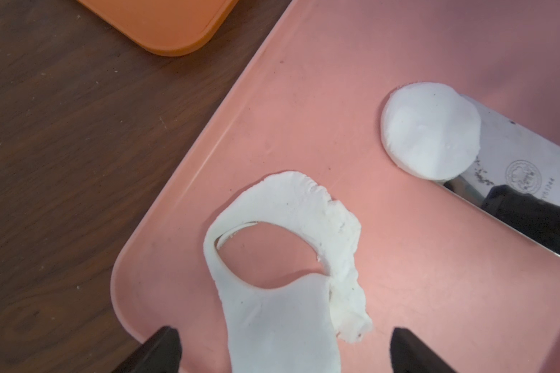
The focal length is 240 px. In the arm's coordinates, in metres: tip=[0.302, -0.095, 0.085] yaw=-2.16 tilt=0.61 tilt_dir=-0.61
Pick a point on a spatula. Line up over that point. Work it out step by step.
Spatula: at (533, 192)
Going straight down, the gripper lands at: (280, 277)
Offset right in the image ~ 0.166 m
Offset up in the image ~ 0.050 m
Image right, in the arm's axes = (cos(yaw), sin(yaw)) = (cos(-2.16), sin(-2.16)) = (-0.556, -0.831)
Image up, in the arm's axes = (-sin(yaw), cos(yaw)) = (0.831, -0.556)
Move = offset right * image right + offset up * image up = 0.166 * (-0.556, -0.831) + 0.050 * (0.831, -0.556) = (-0.051, -0.166) m
New position = tip + move = (0.302, -0.095) + (-0.051, -0.166) = (0.251, -0.261) m
Distance to move = sqrt((-0.051)**2 + (-0.166)**2) = 0.174 m
Lined up to begin with (within 0.02 m)? 0.174 >= 0.02, so no
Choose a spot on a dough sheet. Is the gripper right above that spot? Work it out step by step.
Dough sheet: at (271, 200)
Going straight down, the gripper lands at: (280, 277)
Offset right in the image ~ -0.006 m
Offset up in the image ~ 0.047 m
Image right, in the arm's axes = (cos(yaw), sin(yaw)) = (cos(-2.16), sin(-2.16)) = (-0.556, -0.831)
Image up, in the arm's axes = (-sin(yaw), cos(yaw)) = (0.831, -0.556)
Move = offset right * image right + offset up * image up = -0.006 * (-0.556, -0.831) + 0.047 * (0.831, -0.556) = (0.042, -0.021) m
New position = tip + move = (0.302, -0.095) + (0.042, -0.021) = (0.344, -0.116) m
Distance to move = sqrt(0.042**2 + (-0.021)**2) = 0.047 m
Lined up (within 0.02 m)? 0.047 >= 0.02, so no
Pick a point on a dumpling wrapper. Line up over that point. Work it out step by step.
Dumpling wrapper: at (429, 131)
Going straight down, the gripper lands at: (280, 277)
Offset right in the image ~ 0.101 m
Offset up in the image ~ 0.089 m
Image right, in the arm's axes = (cos(yaw), sin(yaw)) = (cos(-2.16), sin(-2.16)) = (-0.556, -0.831)
Image up, in the arm's axes = (-sin(yaw), cos(yaw)) = (0.831, -0.556)
Move = offset right * image right + offset up * image up = 0.101 * (-0.556, -0.831) + 0.089 * (0.831, -0.556) = (0.018, -0.133) m
New position = tip + move = (0.302, -0.095) + (0.018, -0.133) = (0.320, -0.228) m
Distance to move = sqrt(0.018**2 + (-0.133)**2) = 0.134 m
Lined up to begin with (within 0.02 m)? 0.134 >= 0.02, so no
